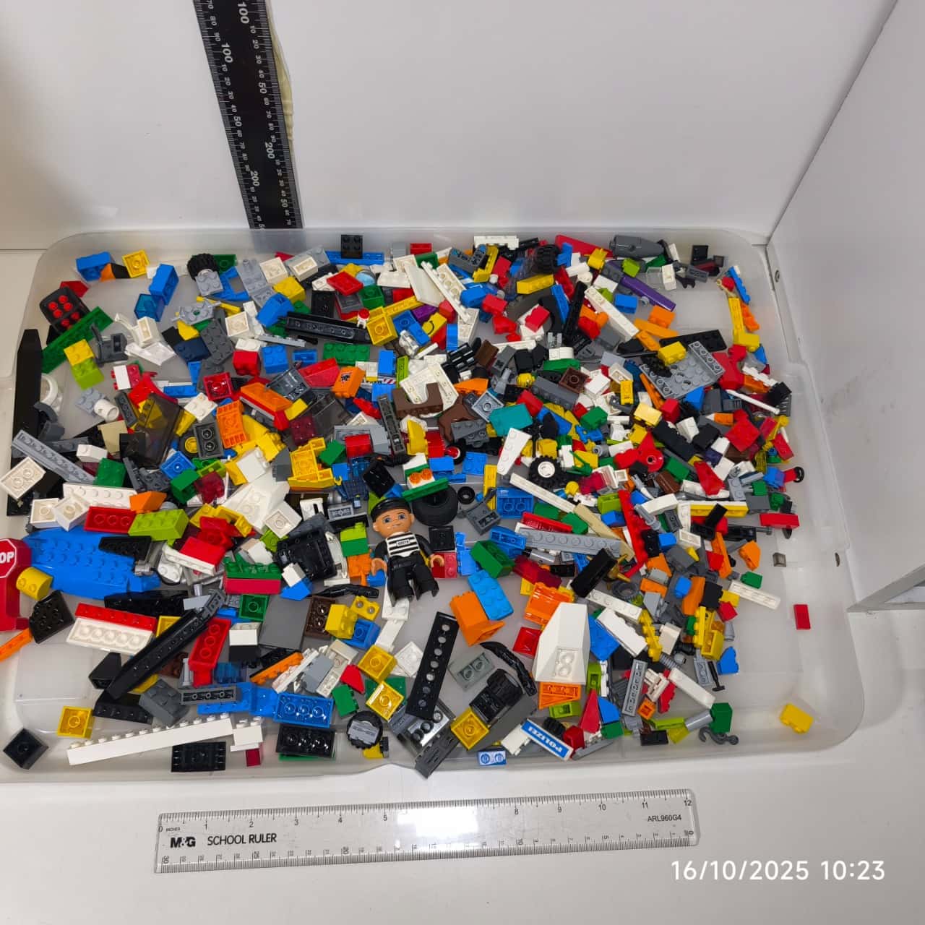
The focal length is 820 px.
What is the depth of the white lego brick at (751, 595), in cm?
54.0
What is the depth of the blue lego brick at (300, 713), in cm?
48.2
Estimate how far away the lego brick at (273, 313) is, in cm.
58.4
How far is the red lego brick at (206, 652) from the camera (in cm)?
50.3
